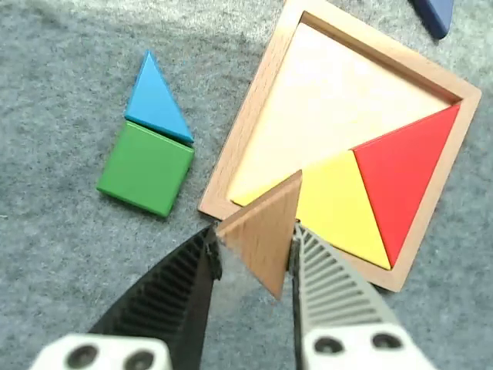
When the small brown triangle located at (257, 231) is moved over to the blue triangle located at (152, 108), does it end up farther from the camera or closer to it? farther
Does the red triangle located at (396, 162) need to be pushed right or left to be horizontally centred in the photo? left
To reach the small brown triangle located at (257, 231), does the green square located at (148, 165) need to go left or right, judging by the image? right
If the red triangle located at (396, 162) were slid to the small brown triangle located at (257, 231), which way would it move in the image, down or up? down
